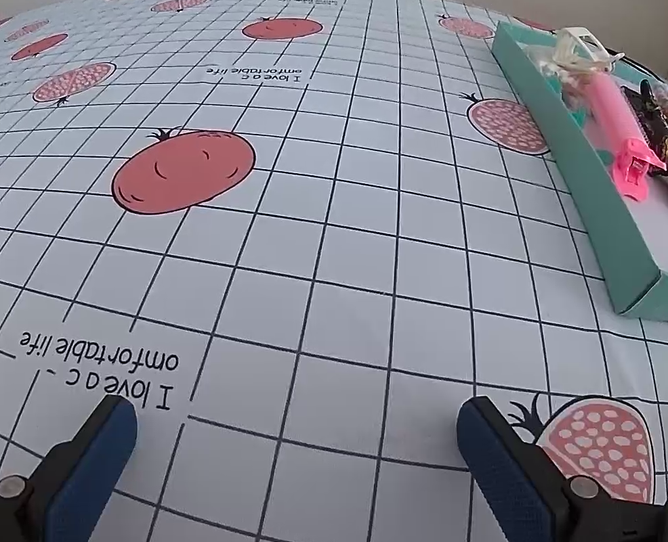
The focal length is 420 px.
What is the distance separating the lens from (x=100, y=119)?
0.717 feet

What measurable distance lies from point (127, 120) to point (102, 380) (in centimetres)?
16.8

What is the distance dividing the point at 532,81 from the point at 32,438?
1.088ft

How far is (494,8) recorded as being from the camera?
1.654ft

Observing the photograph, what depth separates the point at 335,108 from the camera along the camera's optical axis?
0.751 ft

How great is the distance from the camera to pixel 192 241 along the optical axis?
6.20 inches

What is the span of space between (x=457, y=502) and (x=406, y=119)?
0.646 ft

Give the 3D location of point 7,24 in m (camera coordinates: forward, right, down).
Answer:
(0.455, -0.547, -0.442)

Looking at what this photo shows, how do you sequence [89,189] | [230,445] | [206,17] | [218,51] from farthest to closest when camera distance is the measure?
1. [206,17]
2. [218,51]
3. [89,189]
4. [230,445]

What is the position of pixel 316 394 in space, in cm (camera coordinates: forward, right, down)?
(12.2, -0.5, 3.7)

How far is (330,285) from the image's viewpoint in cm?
14.8

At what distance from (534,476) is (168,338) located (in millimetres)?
115

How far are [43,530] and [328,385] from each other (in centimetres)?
9.0

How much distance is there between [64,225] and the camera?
0.524 ft

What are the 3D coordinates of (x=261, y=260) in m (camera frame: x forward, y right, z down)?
(0.154, -0.027, -0.004)

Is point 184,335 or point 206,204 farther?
point 206,204

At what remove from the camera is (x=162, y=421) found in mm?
112

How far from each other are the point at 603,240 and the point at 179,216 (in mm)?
190

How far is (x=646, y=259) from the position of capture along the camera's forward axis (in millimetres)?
130

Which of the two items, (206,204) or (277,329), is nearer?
(277,329)

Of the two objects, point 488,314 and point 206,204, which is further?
point 206,204

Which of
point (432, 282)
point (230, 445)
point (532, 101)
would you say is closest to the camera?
point (230, 445)

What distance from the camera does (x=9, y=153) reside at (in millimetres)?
198
